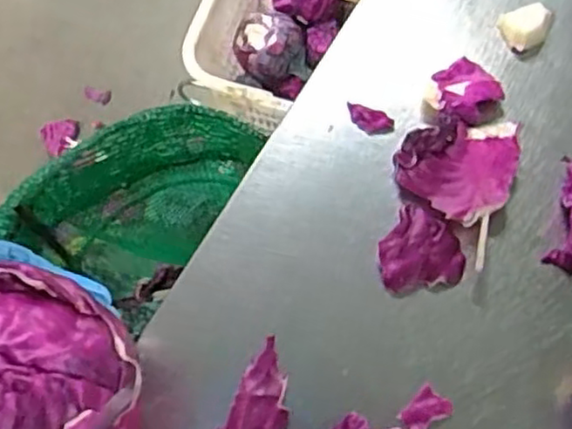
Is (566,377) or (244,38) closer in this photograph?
(566,377)

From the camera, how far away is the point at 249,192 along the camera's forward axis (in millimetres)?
442

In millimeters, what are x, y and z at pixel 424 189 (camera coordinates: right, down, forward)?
(86, -16, 423)

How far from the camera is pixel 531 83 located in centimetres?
45.8

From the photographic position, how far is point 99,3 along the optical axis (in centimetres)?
149.4

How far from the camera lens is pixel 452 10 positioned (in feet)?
1.566

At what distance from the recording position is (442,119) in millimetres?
440

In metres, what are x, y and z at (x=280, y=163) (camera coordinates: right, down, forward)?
(-0.004, -0.033, 0.444)

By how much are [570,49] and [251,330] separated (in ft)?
0.954

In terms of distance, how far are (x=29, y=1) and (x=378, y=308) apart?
1353 millimetres

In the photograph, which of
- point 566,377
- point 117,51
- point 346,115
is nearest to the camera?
point 566,377

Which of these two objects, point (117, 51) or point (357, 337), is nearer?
point (357, 337)

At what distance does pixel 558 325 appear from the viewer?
400 millimetres

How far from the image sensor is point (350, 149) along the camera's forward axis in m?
0.441

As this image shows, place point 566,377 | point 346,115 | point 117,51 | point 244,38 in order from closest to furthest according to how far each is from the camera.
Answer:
point 566,377 < point 346,115 < point 244,38 < point 117,51

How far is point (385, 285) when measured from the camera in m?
0.411

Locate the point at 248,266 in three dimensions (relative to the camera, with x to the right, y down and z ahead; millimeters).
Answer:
(-24, 33, 430)

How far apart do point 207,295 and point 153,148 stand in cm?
23.6

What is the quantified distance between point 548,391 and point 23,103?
4.114 feet

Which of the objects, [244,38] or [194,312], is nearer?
[194,312]

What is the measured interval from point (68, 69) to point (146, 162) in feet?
2.891

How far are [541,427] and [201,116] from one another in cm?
37.8

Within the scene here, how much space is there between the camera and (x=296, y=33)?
47.65 inches
